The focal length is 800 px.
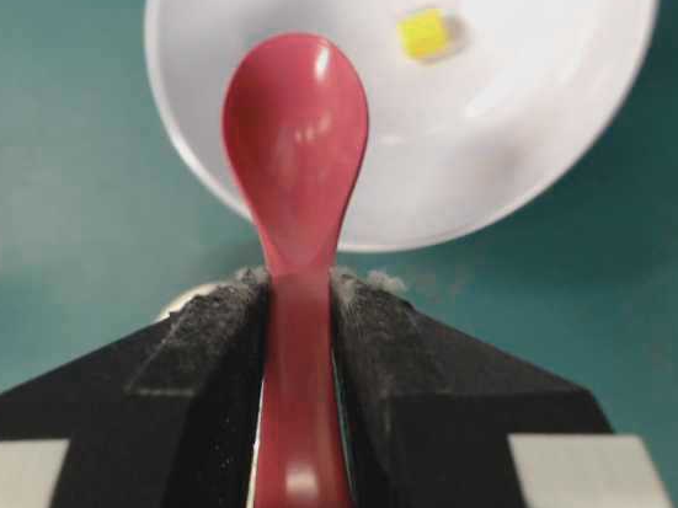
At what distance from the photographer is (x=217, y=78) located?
0.267 meters

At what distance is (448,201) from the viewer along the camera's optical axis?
0.252 meters

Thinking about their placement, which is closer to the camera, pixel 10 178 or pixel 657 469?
pixel 657 469

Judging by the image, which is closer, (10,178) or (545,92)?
(545,92)

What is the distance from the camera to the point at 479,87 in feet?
0.920

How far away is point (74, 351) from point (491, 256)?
0.562 ft

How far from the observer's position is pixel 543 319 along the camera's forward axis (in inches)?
11.10

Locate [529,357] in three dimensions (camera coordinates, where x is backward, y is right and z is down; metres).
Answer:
(-0.282, 0.067, 0.036)

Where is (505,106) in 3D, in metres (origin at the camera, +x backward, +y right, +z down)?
(-0.273, 0.056, -0.050)

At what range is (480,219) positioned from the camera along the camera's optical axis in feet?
0.744

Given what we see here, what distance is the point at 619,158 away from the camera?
0.281 m

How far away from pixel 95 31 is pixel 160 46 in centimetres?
10.3

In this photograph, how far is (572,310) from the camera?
28.0 cm

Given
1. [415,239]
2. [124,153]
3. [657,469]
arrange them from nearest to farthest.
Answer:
[415,239] < [657,469] < [124,153]

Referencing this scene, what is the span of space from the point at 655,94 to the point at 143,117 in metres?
0.195

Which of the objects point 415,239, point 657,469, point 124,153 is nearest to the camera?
point 415,239

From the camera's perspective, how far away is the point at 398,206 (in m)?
0.260

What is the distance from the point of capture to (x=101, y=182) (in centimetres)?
32.8

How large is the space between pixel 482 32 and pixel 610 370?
0.409 feet

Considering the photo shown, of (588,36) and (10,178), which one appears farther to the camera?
(10,178)

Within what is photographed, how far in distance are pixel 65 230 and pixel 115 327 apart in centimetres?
4.7

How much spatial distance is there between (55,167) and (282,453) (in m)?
0.229

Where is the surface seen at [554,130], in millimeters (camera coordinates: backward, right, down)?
(-245, 65, -37)
